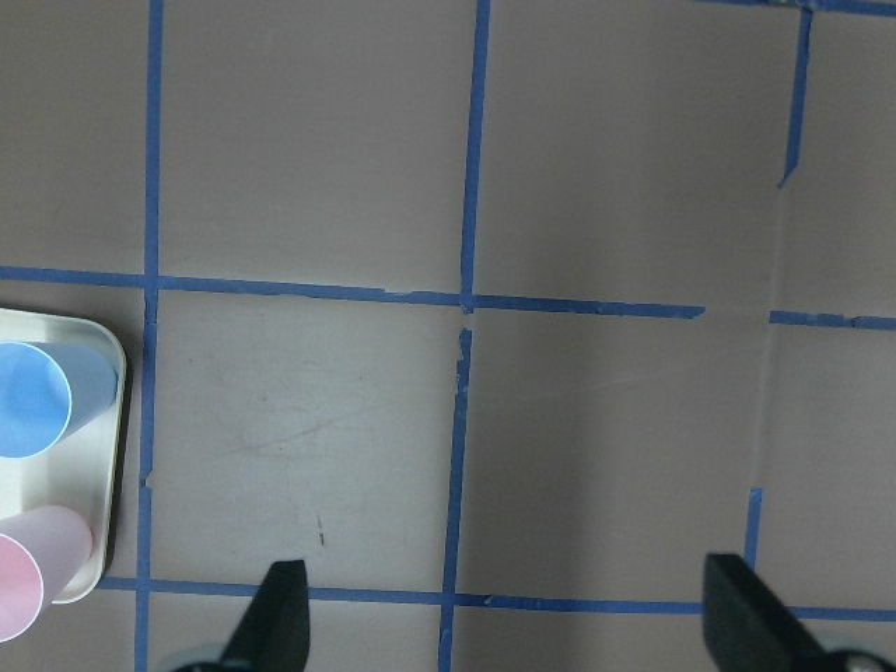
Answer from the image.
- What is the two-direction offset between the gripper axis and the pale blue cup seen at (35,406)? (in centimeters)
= left: 32.0, then down: 2.8
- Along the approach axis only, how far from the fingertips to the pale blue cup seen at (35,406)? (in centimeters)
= 31.1
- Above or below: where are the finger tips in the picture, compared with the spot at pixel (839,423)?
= below
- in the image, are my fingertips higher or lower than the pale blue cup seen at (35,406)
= lower
